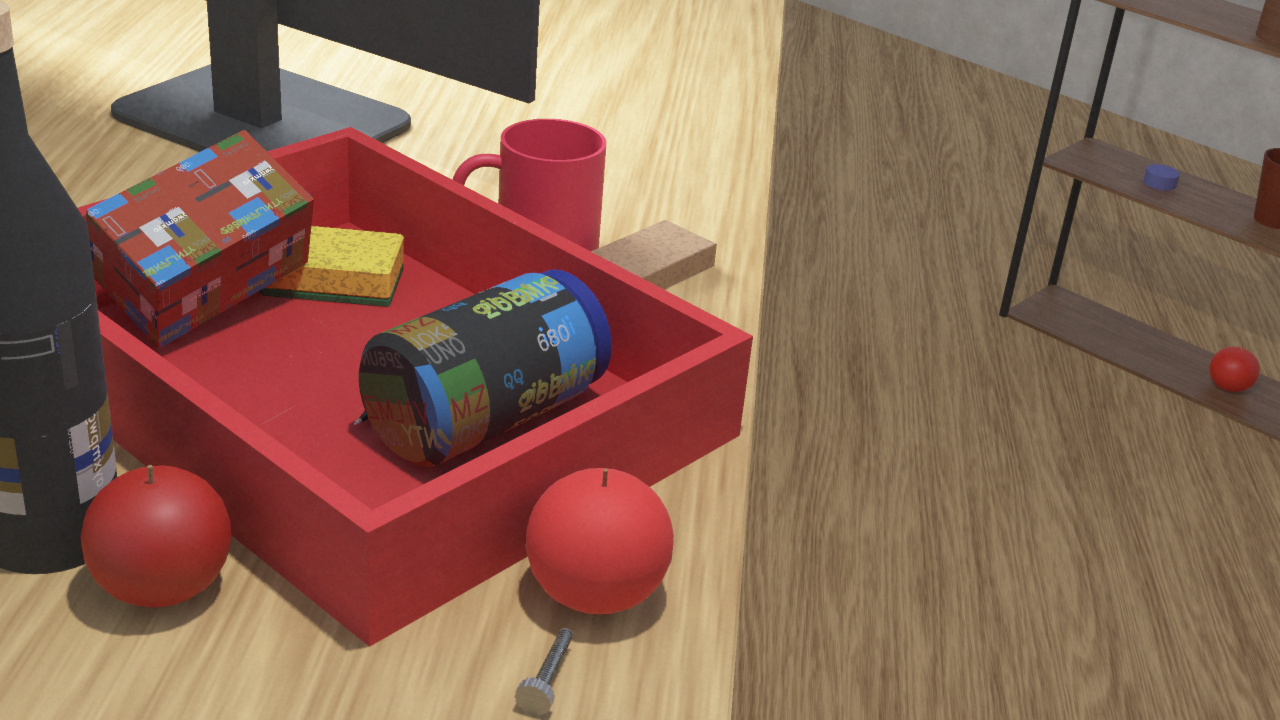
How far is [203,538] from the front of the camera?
79.8 centimetres

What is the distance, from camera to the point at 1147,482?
2300mm

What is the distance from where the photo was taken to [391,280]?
1.100 meters

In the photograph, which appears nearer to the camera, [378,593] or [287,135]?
[378,593]

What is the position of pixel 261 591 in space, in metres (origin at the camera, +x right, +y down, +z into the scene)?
(-0.204, 0.125, 0.841)

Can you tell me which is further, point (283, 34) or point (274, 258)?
point (283, 34)

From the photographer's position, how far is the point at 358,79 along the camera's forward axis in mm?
1466

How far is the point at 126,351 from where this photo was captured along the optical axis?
2.936 ft

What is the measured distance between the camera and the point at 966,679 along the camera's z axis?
1905 mm

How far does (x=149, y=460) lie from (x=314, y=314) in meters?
0.199

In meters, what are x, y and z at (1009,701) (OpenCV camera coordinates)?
(0.445, 0.411, 1.877)

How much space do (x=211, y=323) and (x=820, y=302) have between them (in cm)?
173.4

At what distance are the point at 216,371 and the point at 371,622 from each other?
0.283m

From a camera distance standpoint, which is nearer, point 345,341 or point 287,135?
point 345,341

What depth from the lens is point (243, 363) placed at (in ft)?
3.368

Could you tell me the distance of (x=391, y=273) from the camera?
1097 mm

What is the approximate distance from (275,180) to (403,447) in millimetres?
224

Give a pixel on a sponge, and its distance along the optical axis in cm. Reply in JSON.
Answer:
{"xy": [345, 268], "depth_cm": 108.9}
